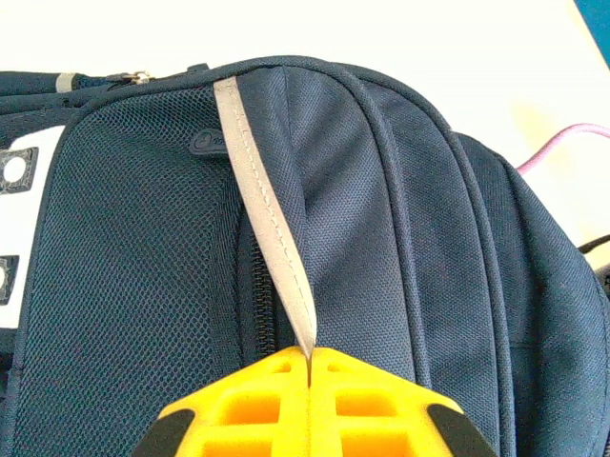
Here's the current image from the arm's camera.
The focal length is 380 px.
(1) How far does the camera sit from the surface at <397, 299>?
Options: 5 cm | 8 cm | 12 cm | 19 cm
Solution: 12 cm
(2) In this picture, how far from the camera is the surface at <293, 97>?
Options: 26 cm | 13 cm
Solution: 13 cm
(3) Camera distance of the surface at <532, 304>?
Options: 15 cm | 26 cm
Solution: 15 cm
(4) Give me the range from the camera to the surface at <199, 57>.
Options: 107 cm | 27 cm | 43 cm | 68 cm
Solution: 43 cm
